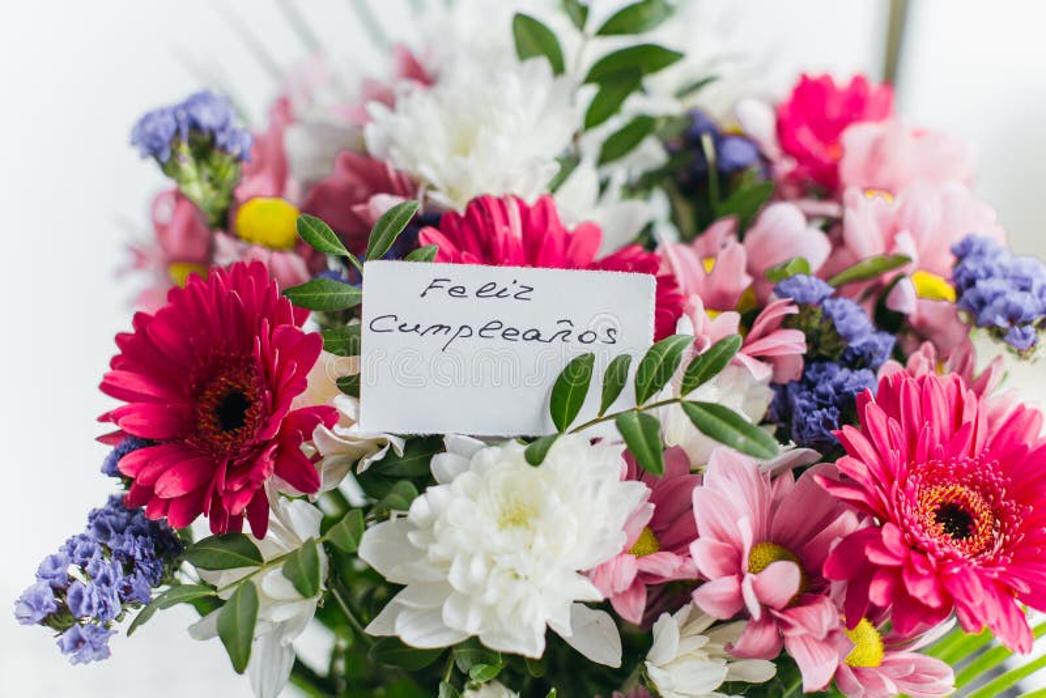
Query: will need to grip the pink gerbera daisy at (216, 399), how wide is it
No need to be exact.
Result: 0.08 m
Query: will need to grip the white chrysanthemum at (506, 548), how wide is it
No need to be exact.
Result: 0.09 m
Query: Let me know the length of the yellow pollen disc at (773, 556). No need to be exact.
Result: 0.02 m
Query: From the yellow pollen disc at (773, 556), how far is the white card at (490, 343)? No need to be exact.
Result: 0.11 m
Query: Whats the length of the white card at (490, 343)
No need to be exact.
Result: 0.09 m
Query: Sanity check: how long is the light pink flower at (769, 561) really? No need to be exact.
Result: 0.07 m
